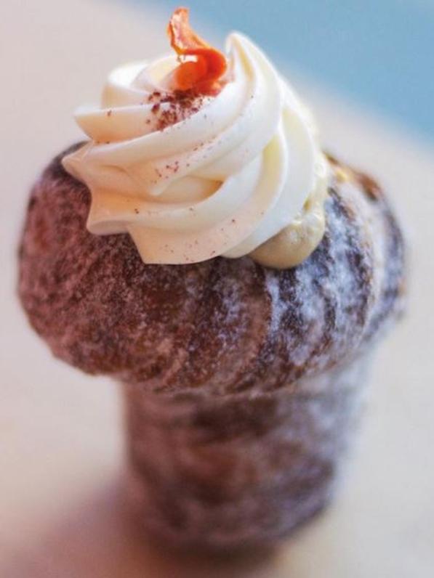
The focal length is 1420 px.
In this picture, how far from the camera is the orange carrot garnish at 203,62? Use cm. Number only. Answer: 29.5
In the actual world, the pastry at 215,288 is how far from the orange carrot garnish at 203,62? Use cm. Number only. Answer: 4.8
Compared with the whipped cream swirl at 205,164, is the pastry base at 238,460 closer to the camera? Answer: No
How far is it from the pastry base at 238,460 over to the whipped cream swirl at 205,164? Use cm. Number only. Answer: 8.0
